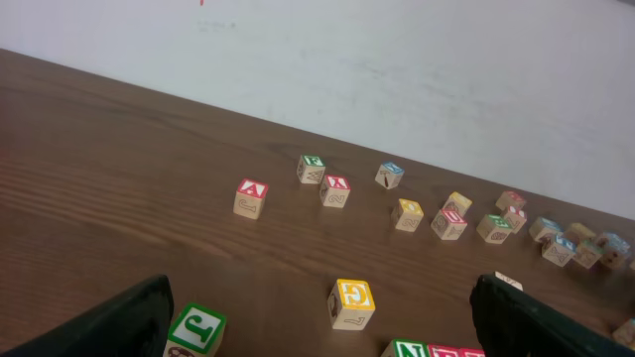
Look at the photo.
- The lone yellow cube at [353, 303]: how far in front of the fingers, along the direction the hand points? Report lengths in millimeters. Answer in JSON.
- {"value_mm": 127}
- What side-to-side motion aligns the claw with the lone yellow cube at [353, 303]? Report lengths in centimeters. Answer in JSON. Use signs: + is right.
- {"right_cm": 2.9}
